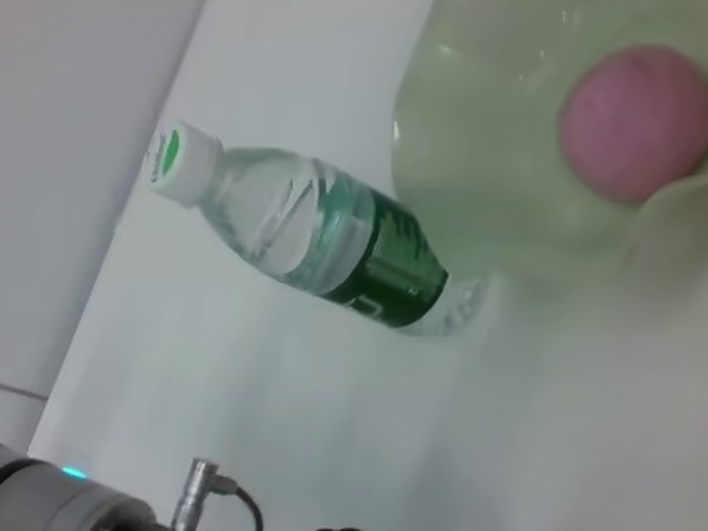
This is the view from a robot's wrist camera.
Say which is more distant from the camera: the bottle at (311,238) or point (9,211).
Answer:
point (9,211)
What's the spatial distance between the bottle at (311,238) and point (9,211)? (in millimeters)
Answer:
437
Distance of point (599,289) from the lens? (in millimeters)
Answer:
462
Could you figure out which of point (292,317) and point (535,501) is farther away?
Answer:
point (292,317)
